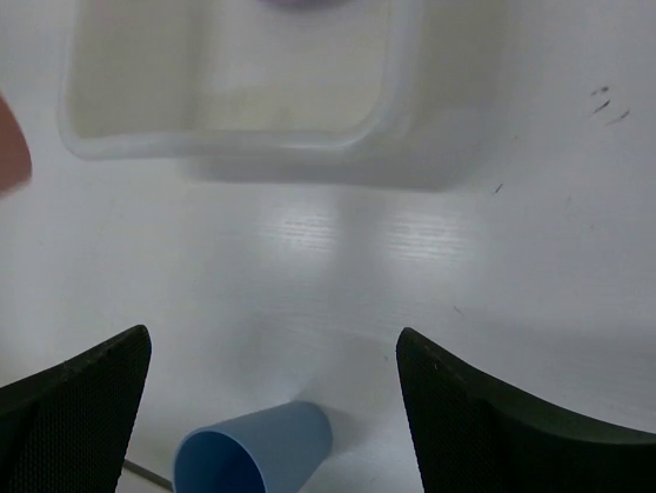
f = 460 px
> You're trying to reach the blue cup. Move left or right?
left
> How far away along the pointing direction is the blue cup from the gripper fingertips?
4.6 cm
